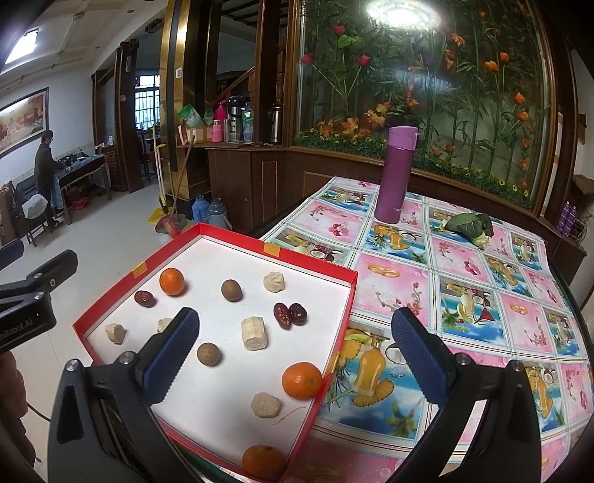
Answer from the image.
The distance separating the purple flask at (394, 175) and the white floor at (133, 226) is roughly 243.3 centimeters.
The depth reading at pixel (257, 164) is 144.3 centimeters.
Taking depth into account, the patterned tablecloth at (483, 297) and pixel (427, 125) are 119.9 centimeters apart.
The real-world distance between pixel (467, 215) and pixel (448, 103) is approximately 98.5 centimeters.
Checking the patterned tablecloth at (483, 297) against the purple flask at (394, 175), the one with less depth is the patterned tablecloth.
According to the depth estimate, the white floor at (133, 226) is 195.9 centimeters from the camera.
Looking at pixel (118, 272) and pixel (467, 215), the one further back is pixel (118, 272).
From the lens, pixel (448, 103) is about 90.8 centimeters away.
